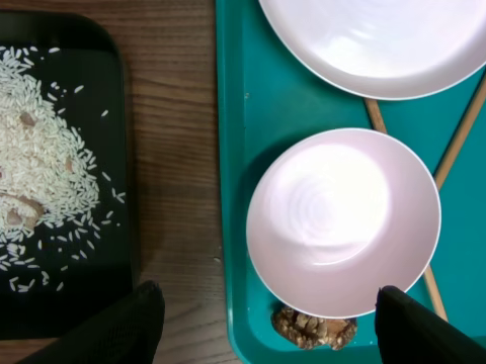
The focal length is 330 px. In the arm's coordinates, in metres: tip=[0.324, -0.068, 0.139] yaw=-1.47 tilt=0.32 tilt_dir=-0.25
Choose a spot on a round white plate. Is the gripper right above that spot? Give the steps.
Round white plate: at (393, 50)
Going straight down, the gripper lands at: (249, 205)
Error right in the image ≈ 0.098 m
Error up in the image ≈ 0.104 m
Image right, in the arm's axes = (cos(yaw), sin(yaw)) = (cos(-1.47), sin(-1.47)) = (0.101, -0.995)
Image up, in the arm's axes = (-sin(yaw), cos(yaw)) = (0.995, 0.101)
Move = error right × image right + error up × image up = 0.098 × (0.101, -0.995) + 0.104 × (0.995, 0.101) = (0.113, -0.087) m
New position = tip + move = (0.324, -0.068) + (0.113, -0.087) = (0.437, -0.155) m
Distance to move = √(0.113² + (-0.087)²) = 0.143 m
Lined up (within 0.02 m)? 0.143 ≥ 0.02, so no
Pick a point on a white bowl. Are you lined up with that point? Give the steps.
White bowl: at (343, 228)
Going straight down, the gripper lands at: (249, 205)
Error right in the image ≈ 0.066 m
Error up in the image ≈ -0.019 m
Image right, in the arm's axes = (cos(yaw), sin(yaw)) = (cos(-1.47), sin(-1.47)) = (0.101, -0.995)
Image up, in the arm's axes = (-sin(yaw), cos(yaw)) = (0.995, 0.101)
Move = error right × image right + error up × image up = 0.066 × (0.101, -0.995) + (-0.019) × (0.995, 0.101) = (-0.012, -0.068) m
New position = tip + move = (0.324, -0.068) + (-0.012, -0.068) = (0.312, -0.136) m
Distance to move = √((-0.012)² + (-0.068)²) = 0.069 m
Lined up (within 0.02 m)? 0.069 ≥ 0.02, so no
